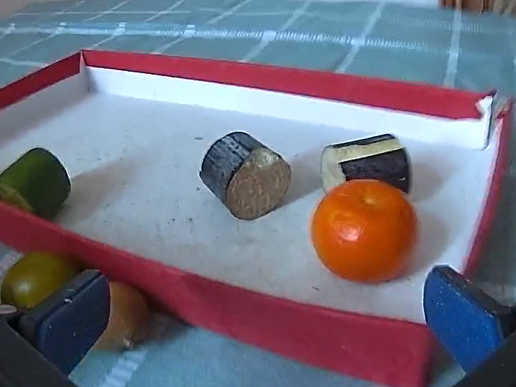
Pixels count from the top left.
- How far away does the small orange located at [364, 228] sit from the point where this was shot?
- 8.1 inches
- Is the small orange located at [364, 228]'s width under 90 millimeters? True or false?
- True
